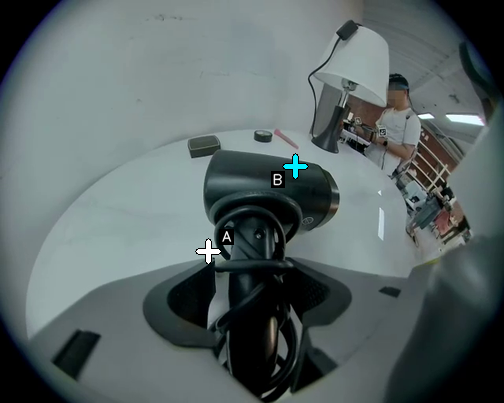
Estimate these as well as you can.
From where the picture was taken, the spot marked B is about 92 mm away.
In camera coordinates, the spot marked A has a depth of 121 mm.
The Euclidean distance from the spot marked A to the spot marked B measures 121 mm.
